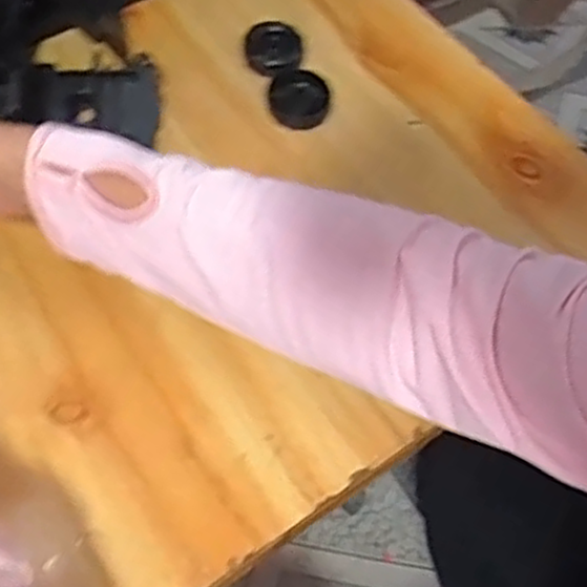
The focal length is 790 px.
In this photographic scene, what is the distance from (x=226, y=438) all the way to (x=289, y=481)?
4.3 cm

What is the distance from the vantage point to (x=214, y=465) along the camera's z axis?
0.432m

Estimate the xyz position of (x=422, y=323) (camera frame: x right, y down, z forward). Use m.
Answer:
(0.054, 0.013, 0.328)

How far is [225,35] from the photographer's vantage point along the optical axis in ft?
1.949

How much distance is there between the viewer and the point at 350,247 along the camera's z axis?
1.104 ft

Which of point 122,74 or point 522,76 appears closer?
point 122,74

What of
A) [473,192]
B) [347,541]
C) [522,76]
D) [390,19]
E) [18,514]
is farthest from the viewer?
[522,76]

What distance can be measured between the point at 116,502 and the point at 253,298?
0.144 metres

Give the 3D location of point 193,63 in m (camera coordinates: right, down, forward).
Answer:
(-0.073, -0.168, 0.579)

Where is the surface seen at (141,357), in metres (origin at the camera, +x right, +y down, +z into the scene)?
(-0.089, 0.037, 0.464)

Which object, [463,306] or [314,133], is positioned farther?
[314,133]

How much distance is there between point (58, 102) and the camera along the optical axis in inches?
20.67

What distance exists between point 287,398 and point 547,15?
4.165ft

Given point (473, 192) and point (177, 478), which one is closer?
point (177, 478)

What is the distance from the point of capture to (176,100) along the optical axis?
563 mm

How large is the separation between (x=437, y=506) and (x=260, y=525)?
23.9 centimetres

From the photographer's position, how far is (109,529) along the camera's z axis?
1.353 feet

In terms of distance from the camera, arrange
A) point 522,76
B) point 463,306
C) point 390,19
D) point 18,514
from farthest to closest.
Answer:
point 522,76 > point 390,19 > point 18,514 > point 463,306

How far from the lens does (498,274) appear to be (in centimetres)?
32.4

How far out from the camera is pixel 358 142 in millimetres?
551

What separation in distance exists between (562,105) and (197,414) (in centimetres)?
109.8

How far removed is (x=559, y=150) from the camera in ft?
1.807

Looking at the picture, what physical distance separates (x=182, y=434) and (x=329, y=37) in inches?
12.74
